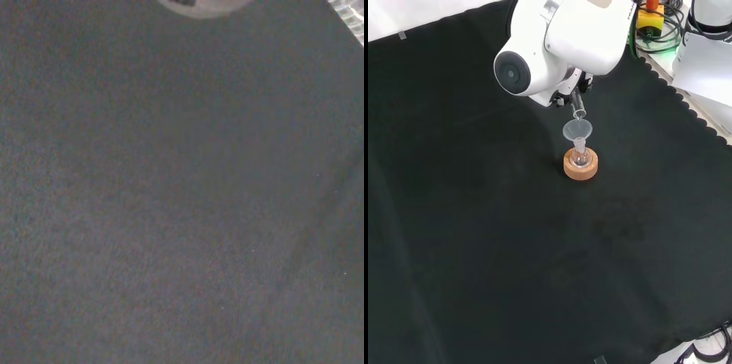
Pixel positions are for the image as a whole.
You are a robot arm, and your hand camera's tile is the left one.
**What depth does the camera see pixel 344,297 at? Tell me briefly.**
The z-distance from the camera to pixel 344,297 is 33.4 centimeters.

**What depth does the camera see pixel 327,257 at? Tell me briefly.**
The z-distance from the camera to pixel 327,257 is 32.4 centimeters.

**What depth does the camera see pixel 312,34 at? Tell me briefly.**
The z-distance from the camera to pixel 312,34 is 28.8 centimeters.

